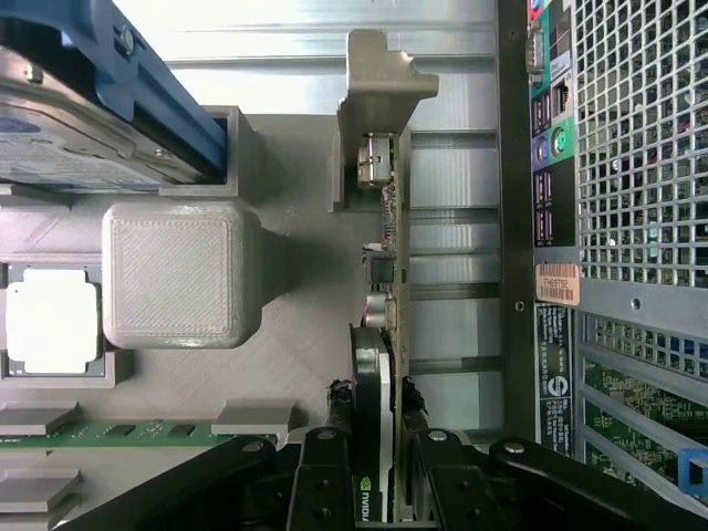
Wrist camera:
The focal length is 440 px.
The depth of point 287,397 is 0.226 m.
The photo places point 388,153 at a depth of 0.135 m.
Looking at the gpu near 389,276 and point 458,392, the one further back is point 458,392.
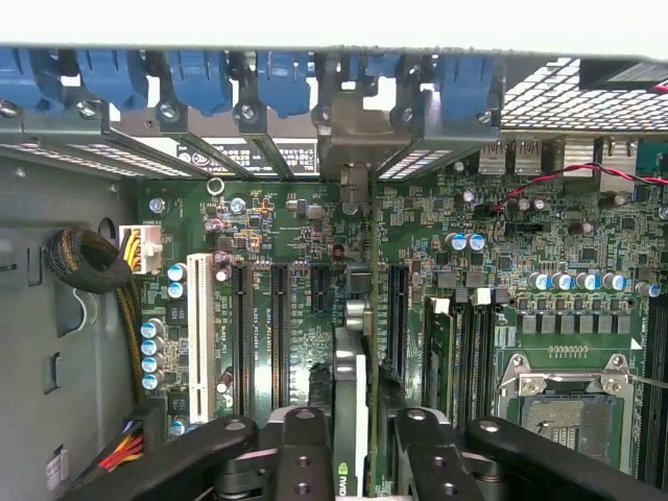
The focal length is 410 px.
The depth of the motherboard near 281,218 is 0.215 m.
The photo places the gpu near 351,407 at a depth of 0.129 m.
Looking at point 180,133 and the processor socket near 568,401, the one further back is the processor socket near 568,401.
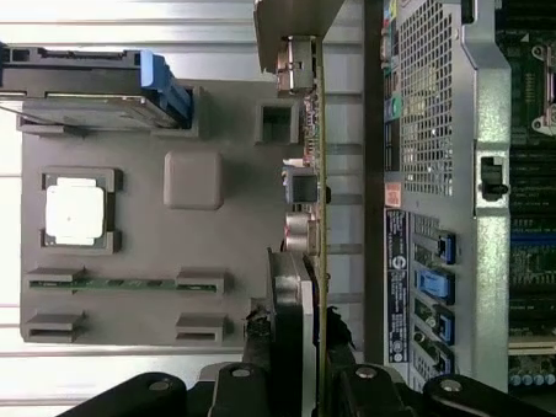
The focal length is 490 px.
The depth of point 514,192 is 0.372 m.
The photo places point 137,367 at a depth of 0.391 m.
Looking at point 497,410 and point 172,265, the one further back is point 172,265.
